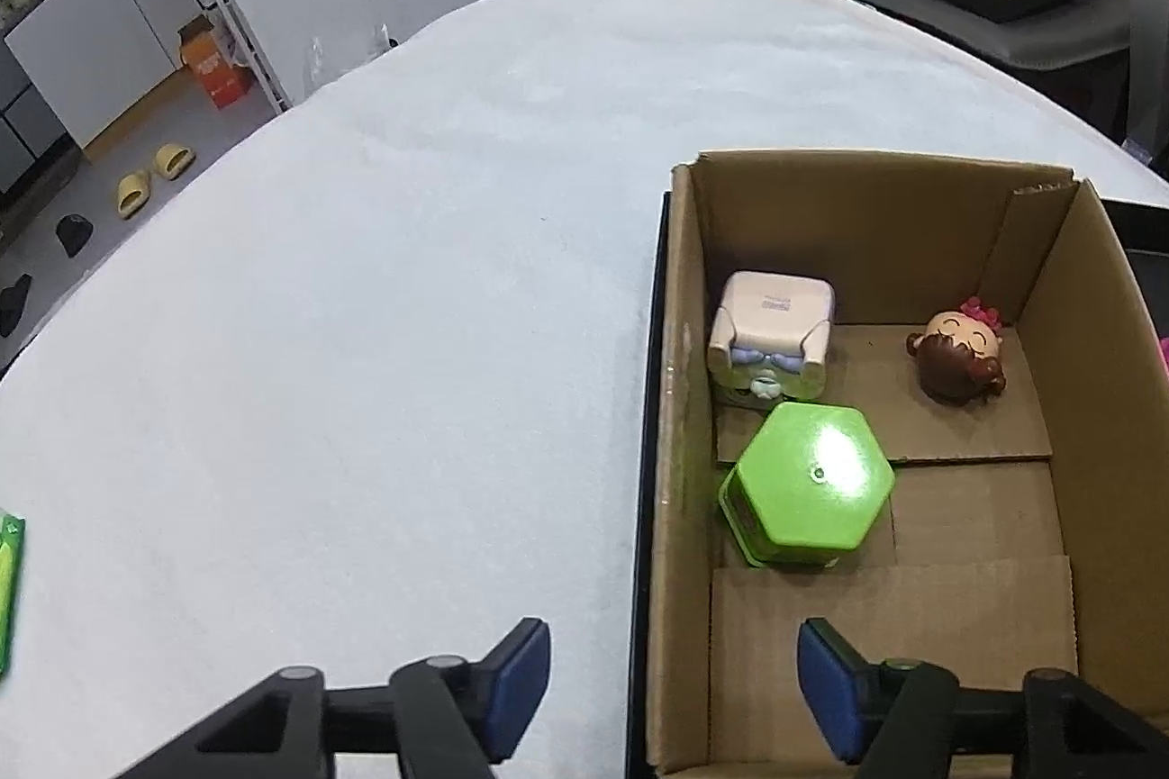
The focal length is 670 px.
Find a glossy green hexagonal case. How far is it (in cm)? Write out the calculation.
Position in the image: (811, 494)
Edge pixels: (744, 448), (870, 530)
Size in the image = sqrt((870 - 744)^2 + (530 - 448)^2) = 150 px
Actual size ≈ 4.7 cm
Distance from the camera = focal length * actual size / size in the image = 670 * 4.7 / 150 = 21.0 cm
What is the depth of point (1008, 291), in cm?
25.6
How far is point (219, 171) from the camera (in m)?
0.457
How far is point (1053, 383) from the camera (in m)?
0.241
